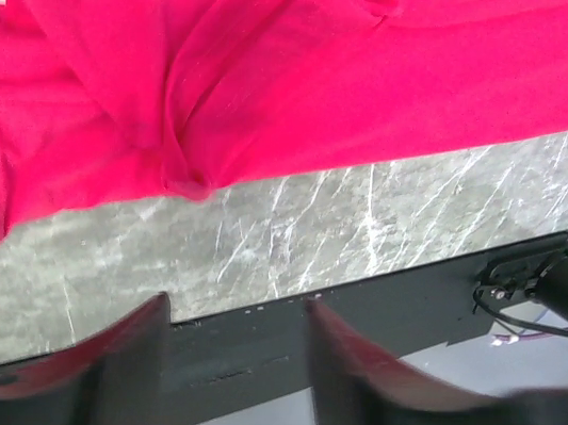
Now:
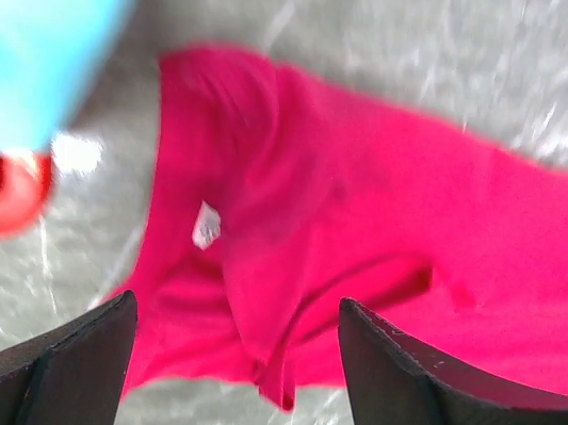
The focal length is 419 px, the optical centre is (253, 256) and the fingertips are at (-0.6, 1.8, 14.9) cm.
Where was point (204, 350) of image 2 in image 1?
[78, 152]
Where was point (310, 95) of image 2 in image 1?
out of view
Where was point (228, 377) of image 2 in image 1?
[134, 190]
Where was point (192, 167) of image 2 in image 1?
out of view
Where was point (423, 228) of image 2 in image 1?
out of view
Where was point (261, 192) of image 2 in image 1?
out of view
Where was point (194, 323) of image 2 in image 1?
[39, 106]
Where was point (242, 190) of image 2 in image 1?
out of view
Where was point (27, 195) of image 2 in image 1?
out of view
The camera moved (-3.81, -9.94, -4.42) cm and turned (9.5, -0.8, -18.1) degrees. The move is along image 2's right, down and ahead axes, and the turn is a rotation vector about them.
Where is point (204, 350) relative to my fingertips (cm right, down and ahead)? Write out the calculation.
In image 1: (78, 152)
Lens distortion: small
Corrected for the turn = (78, 152) rotated by (-9.5, 0.8, 18.1) degrees = (119, 177)
Parallax in y = 177 - 350 = -173 px
Pixels from centre = 177 - 256 = -79 px
Depth = (focal length * move down - pixels from centre * move ahead) / parallax = (419 * (-9.94) - (-79) * (-4.42)) / (-173) = (-4164.86 - 349.18) / (-173) = -4514.04 / (-173) = 26.1 cm
Right of the camera = (x - centre x) * depth / focal length = (204 - 253) * 26.1 / 419 = -3.1 cm
Down from the camera = (y - centre y) * depth / focal length = (350 - 256) * 26.1 / 419 = 5.9 cm
From the fingertips = (right, down, depth) - fingertips = (-3.1, 5.9, 26.1) - (-0.6, 1.8, 14.9) = (-2.5, 4.1, 11.2) cm
Between the fingers? no
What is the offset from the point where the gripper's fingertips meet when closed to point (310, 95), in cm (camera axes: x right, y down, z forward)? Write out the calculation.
In image 1: out of view, so can't triangulate
Estimated depth: about 19.3 cm
Right of the camera = (x - centre x) * depth / focal length = (310 - 253) * 19.3 / 419 = 2.6 cm
Down from the camera = (y - centre y) * depth / focal length = (95 - 256) * 19.3 / 419 = -7.4 cm
From the fingertips = (right, down, depth) - fingertips = (2.6, -7.4, 19.3) - (-0.6, 1.8, 14.9) = (3.2, -9.2, 4.4) cm
Between the fingers? no
